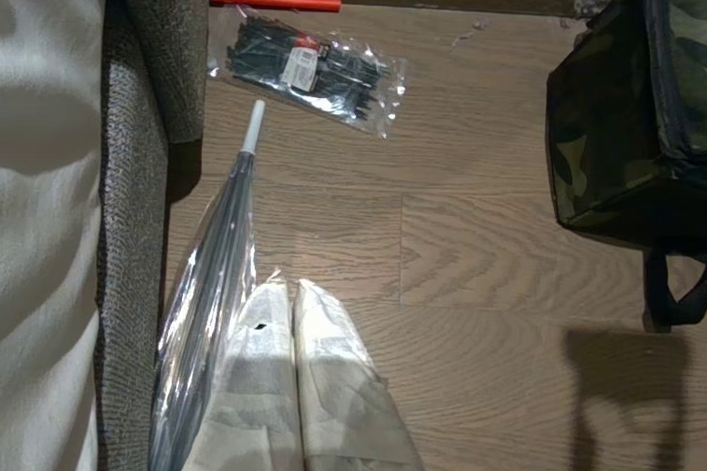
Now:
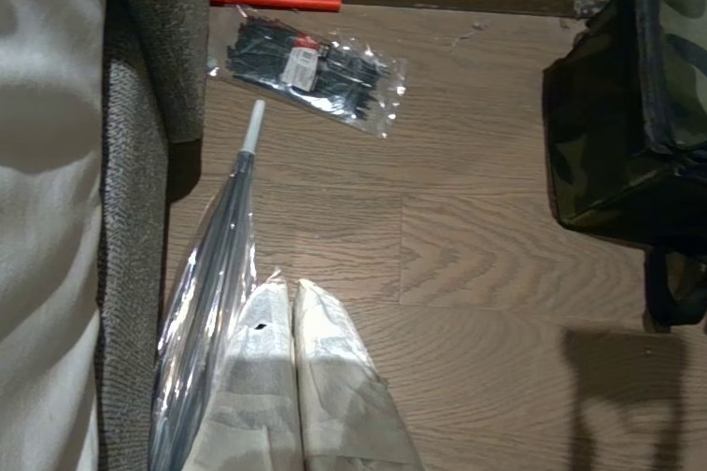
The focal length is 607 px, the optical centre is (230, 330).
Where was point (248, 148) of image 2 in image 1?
[248, 148]
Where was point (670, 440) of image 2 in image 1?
[671, 440]
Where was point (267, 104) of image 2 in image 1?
[267, 104]
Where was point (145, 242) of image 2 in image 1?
[144, 243]
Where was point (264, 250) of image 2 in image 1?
[264, 251]
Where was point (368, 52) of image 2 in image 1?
[368, 52]
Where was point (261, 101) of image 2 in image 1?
[261, 101]
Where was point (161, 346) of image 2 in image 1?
[161, 346]
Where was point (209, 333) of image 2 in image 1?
[209, 333]
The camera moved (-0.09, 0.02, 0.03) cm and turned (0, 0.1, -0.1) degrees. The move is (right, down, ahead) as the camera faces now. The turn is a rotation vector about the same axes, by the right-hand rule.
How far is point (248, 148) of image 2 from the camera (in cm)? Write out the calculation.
In image 1: (248, 148)
Lens distortion: small
With the camera's turn undone = (248, 148) rotated by (0, -0.1, 0.1) degrees = (247, 148)
Shift in x = 247 - 248 = -1 px, too small to triangulate
Depth ≈ 69.3 cm
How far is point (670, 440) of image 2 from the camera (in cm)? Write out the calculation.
In image 1: (671, 440)
Lens distortion: small
With the camera's turn undone = (671, 440) rotated by (0, -0.1, 0.1) degrees = (669, 441)
Shift in x = 669 - 670 = -1 px, too small to triangulate
Depth ≈ 65.0 cm
